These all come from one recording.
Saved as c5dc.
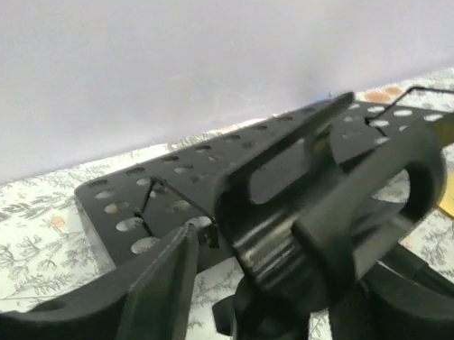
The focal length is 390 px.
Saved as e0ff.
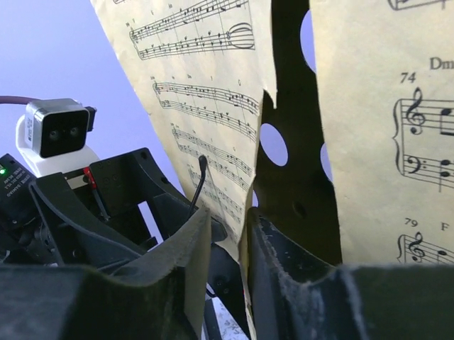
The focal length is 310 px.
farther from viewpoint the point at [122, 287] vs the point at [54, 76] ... the point at [54, 76]
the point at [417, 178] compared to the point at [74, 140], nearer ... the point at [417, 178]
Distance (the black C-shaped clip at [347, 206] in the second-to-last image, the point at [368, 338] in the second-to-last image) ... 29 millimeters
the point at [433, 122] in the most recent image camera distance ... 74 millimeters
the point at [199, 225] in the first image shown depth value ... 235 millimeters
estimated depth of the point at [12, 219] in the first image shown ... 422 millimeters
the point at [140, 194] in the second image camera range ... 289 millimeters
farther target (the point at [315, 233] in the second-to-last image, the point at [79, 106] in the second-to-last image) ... the point at [79, 106] in the second-to-last image
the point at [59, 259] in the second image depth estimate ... 219 millimeters
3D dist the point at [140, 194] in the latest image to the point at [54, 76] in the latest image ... 443 millimeters
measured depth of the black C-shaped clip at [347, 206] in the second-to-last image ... 82 millimeters
